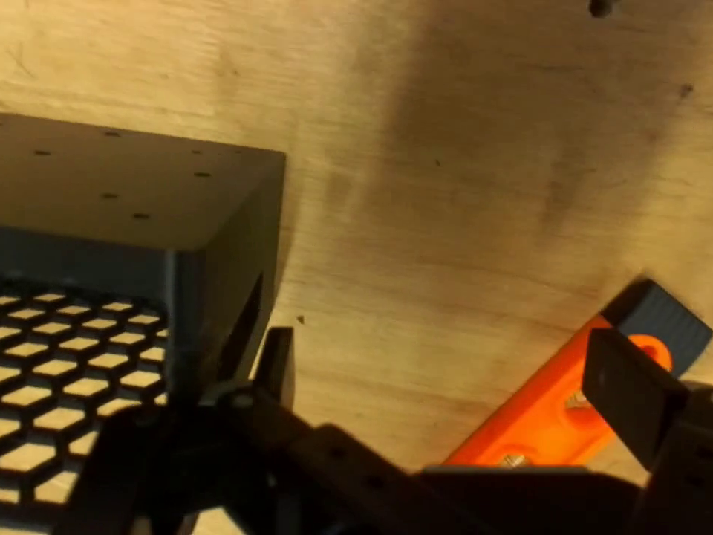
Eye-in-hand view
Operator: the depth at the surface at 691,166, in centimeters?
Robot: 23.2 cm
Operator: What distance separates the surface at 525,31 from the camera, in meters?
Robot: 0.215 m
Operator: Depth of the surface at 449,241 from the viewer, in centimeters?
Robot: 24.4 cm
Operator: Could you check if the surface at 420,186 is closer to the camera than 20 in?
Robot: Yes
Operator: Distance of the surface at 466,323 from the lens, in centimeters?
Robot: 25.7 cm
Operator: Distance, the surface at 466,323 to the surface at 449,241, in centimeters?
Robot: 4.1 cm
